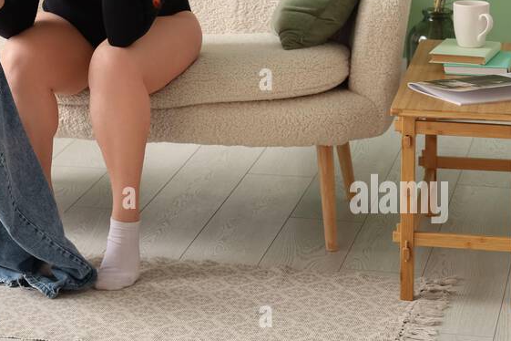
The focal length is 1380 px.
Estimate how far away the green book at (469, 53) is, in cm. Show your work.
Edges: (431, 50), (498, 52)
Real span ≈ 15.3 cm
Span in the image = √((498 - 431)² + (52 - 50)²) = 67 px
Depth = focal length × real span / span in the image = 1380 × 15.3 / 67 = 315.1 cm
